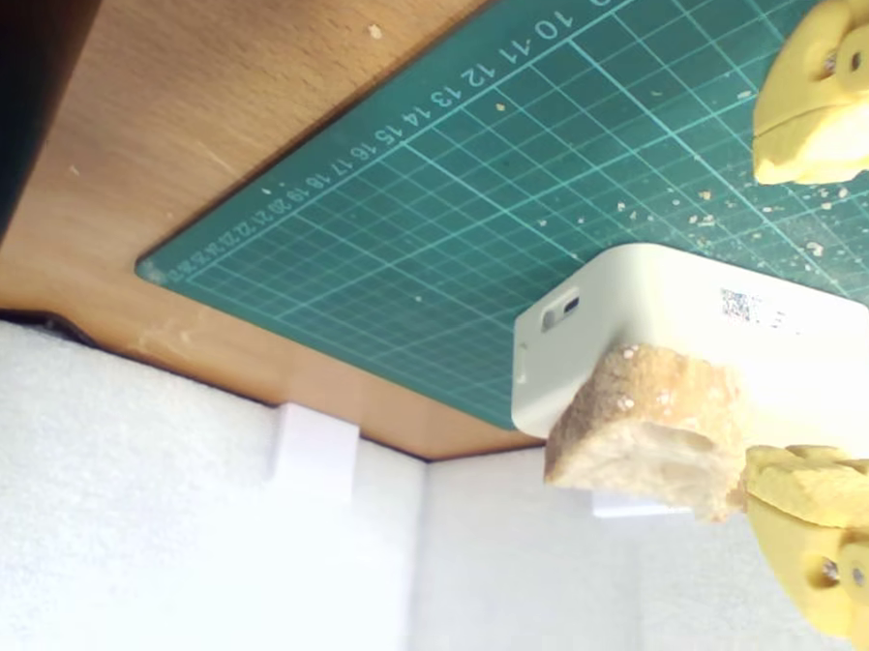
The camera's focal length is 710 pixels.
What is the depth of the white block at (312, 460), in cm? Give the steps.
Physical size ≈ 7.0 cm
Edge pixels: (308, 499), (319, 413)
Size in the image = √((319 - 308)² + (499 - 413)²) = 87 px
Depth = focal length × physical size / size in the image = 710 × 7.0 / 87 = 57.1 cm
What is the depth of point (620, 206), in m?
0.296
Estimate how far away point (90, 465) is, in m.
0.483
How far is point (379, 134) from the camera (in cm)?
27.5
